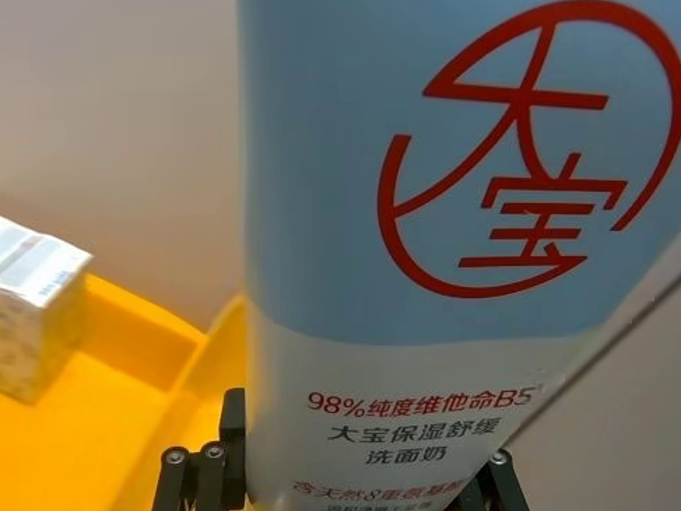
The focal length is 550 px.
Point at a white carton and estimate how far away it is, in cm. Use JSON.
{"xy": [37, 297], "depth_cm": 32.1}
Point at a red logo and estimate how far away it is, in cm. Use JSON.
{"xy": [537, 262], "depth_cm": 7.0}
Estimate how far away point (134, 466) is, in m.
0.271
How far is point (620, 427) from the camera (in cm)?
37.3
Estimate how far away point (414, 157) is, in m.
0.059
